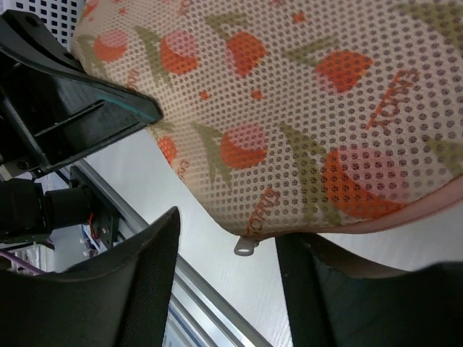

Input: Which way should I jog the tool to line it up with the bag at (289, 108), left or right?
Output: right
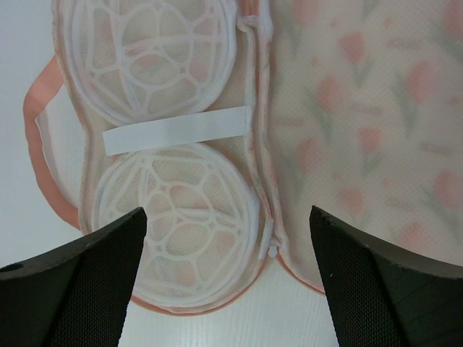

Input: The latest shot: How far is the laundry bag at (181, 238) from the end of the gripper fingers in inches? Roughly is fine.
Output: 5 inches
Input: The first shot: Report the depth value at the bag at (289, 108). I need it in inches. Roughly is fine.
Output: 5 inches
